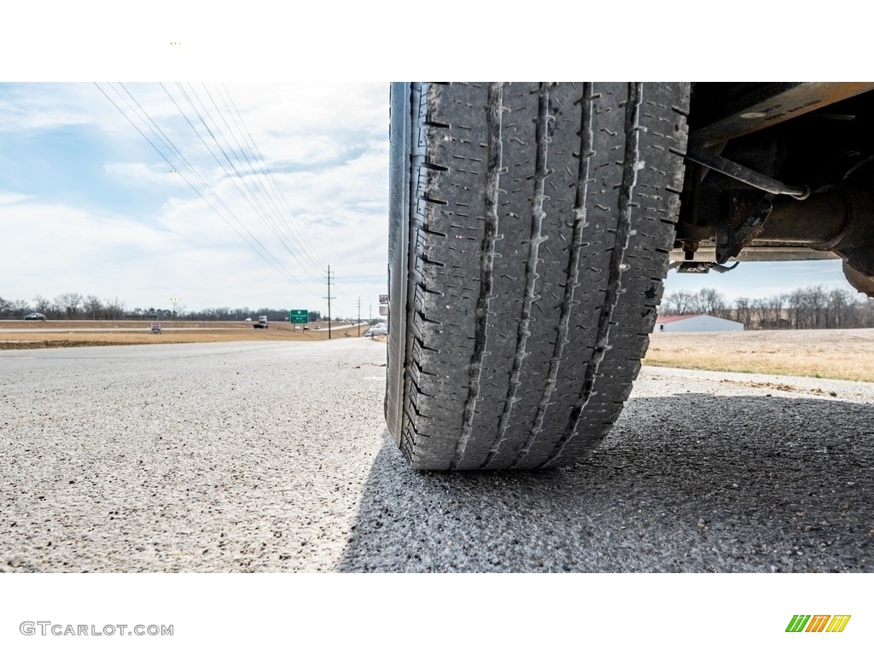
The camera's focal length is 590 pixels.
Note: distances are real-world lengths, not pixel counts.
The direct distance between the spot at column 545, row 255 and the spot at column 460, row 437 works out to 9 inches.
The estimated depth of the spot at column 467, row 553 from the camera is 23 inches.
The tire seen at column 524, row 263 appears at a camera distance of 21 inches.
